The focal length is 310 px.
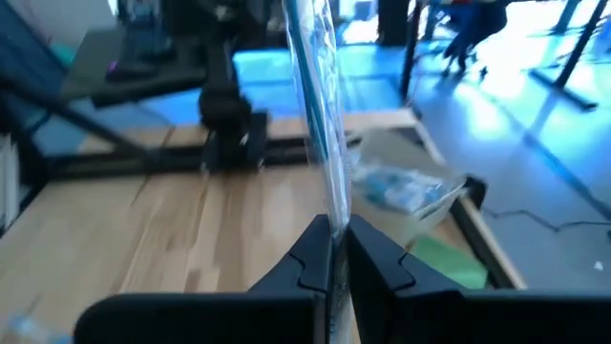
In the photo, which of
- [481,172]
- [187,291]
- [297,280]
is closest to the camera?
[297,280]

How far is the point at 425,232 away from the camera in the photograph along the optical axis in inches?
17.92

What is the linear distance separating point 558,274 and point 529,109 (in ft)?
5.230

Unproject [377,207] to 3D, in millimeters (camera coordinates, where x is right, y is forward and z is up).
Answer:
(93, 434, -50)

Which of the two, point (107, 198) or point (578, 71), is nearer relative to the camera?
point (107, 198)

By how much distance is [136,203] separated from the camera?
0.539 m

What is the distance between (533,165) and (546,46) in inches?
90.13

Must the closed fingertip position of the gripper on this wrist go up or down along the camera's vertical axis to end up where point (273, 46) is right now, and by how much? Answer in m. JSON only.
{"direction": "up", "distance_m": 0.170}

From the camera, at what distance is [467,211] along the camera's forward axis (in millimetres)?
483

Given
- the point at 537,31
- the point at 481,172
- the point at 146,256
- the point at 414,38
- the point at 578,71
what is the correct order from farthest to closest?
1. the point at 537,31
2. the point at 578,71
3. the point at 414,38
4. the point at 481,172
5. the point at 146,256

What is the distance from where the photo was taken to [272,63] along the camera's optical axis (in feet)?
10.821

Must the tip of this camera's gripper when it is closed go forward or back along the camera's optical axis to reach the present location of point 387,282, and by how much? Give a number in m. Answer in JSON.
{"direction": "back", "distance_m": 0.049}

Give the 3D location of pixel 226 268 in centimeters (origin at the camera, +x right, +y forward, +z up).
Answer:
(-11.9, 43.5, -13.6)

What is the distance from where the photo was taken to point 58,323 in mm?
378

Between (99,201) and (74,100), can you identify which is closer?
(99,201)

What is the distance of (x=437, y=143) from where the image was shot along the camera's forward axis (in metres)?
2.103

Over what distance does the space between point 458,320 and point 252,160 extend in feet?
1.858

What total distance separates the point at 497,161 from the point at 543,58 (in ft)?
6.474

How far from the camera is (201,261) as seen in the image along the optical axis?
0.444m

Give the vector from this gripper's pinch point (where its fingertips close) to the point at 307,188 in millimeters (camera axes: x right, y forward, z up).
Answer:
(-16, 447, -12)

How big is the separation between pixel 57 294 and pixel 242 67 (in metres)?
3.125

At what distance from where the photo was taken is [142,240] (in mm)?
476

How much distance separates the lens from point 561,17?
3.345 m

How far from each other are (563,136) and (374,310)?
8.895 ft

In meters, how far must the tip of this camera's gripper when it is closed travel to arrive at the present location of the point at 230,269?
0.365

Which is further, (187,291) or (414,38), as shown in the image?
(414,38)

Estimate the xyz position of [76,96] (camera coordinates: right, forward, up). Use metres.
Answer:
(-0.561, 0.730, 0.179)
